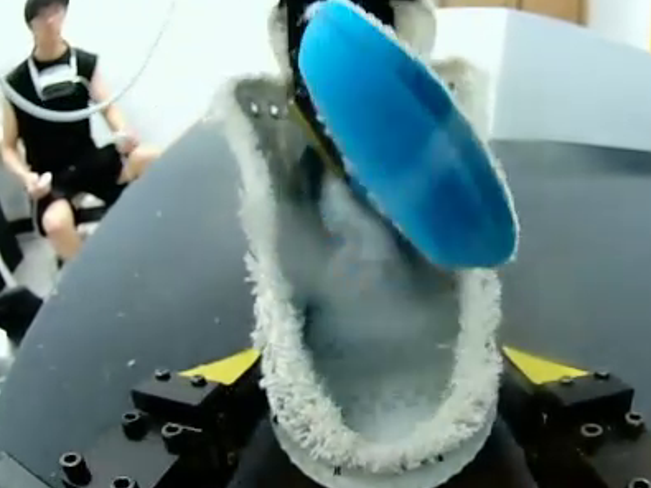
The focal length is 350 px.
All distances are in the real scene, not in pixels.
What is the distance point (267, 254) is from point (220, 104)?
0.190ft

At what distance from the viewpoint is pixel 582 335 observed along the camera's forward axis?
0.123 m

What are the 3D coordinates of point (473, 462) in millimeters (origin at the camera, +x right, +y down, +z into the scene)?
(45, 73, 91)

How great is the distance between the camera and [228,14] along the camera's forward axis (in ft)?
4.116

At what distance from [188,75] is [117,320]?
159.0 centimetres

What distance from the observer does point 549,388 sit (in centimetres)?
6.8

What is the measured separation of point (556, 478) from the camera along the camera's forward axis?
0.056 metres

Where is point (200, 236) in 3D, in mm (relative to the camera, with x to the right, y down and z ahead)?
(-81, -4, 215)

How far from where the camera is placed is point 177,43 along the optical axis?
1321 mm

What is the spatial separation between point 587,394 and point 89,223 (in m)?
2.115

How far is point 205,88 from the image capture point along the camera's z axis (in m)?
1.446

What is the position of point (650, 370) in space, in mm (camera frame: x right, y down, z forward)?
(140, 60, 97)

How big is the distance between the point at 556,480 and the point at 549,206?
21.0 cm

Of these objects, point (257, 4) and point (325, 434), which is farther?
point (257, 4)

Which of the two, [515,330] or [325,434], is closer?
[325,434]

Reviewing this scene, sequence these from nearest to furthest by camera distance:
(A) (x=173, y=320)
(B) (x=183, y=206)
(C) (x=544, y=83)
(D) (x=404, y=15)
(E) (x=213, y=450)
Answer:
(E) (x=213, y=450) → (D) (x=404, y=15) → (A) (x=173, y=320) → (B) (x=183, y=206) → (C) (x=544, y=83)

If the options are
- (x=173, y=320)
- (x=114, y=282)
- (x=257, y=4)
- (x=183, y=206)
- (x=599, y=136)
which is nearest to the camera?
(x=173, y=320)

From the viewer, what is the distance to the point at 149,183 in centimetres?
29.6

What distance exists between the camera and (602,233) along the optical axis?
0.595 feet

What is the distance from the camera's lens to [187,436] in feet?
0.220

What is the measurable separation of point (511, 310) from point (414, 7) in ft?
0.494

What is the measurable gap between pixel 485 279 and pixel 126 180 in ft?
4.792

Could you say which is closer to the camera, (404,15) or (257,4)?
(404,15)
